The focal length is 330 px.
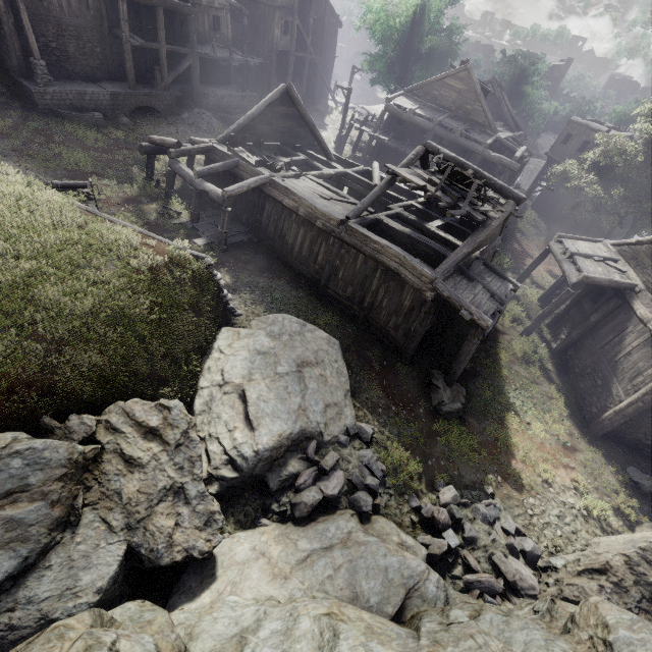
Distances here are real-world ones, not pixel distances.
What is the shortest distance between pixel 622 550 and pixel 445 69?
43.8 meters

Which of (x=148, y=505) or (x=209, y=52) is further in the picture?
(x=209, y=52)

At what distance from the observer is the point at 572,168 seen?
2583 centimetres

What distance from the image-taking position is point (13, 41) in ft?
58.3

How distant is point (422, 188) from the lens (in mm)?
13398

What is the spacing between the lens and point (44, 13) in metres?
18.2

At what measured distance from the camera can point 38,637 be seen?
4.20m

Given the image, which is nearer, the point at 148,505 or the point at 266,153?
the point at 148,505

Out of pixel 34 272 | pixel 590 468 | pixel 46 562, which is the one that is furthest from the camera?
pixel 590 468

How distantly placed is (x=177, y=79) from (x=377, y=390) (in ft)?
93.4

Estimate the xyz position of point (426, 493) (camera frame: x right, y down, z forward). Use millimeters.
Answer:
(3088, 5157, 10031)

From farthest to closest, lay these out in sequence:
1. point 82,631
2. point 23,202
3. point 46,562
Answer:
point 23,202 > point 46,562 > point 82,631

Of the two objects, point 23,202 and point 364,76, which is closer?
point 23,202

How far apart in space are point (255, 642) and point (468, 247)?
42.0ft

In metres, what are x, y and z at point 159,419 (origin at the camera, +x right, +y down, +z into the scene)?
(-3.66, 2.05, 7.16)

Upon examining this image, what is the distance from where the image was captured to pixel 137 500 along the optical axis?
640 centimetres

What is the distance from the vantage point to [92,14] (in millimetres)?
19781

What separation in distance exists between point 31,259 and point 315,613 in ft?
32.2

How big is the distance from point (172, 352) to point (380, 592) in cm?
774

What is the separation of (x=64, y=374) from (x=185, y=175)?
11819 millimetres

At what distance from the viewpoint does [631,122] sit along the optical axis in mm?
54094

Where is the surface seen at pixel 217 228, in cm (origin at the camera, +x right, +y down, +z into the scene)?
(-554, -497, 1664)

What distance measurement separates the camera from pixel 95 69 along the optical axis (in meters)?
21.3
